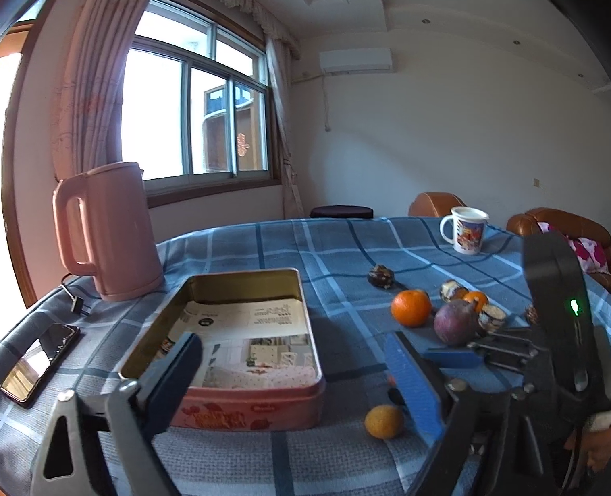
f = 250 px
Give me the depth of the point at (143, 151).
Answer:
Close to 109.0 cm.
Along the viewing direction, how far away is the point at (441, 264)?
Answer:
Around 44.0 cm.
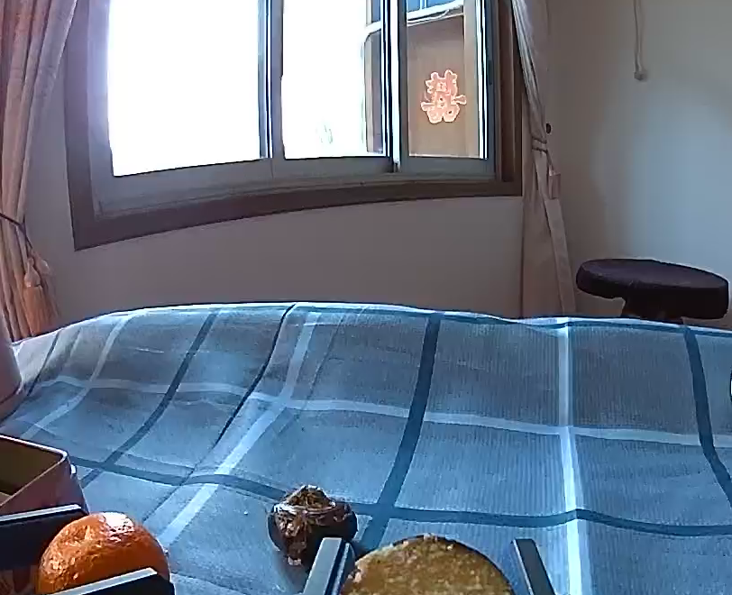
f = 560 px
Give me the depth of the point at (76, 157).
Answer:
Close to 113.5 cm.
Along the viewing direction, how far away is the point at (322, 238)?
Answer:
Around 167.1 cm.
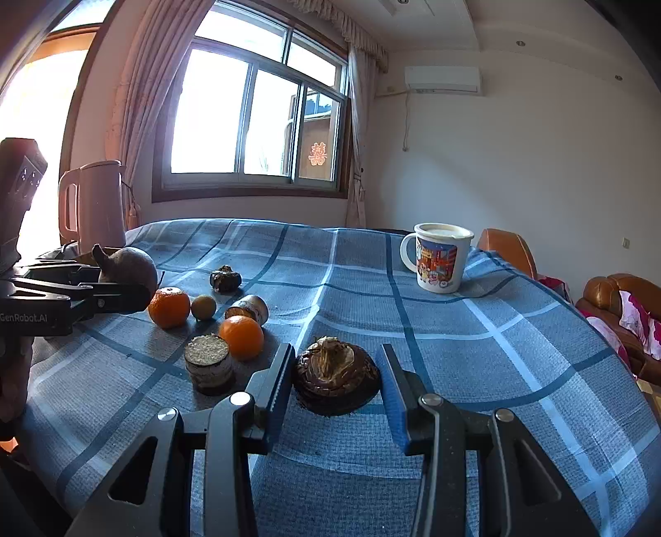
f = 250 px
Give me the depth of the point at (322, 100).
Answer:
Close to 191.5 cm.
Along the viewing direction, how far away is the point at (324, 424)?
Answer:
Around 13.8 cm.
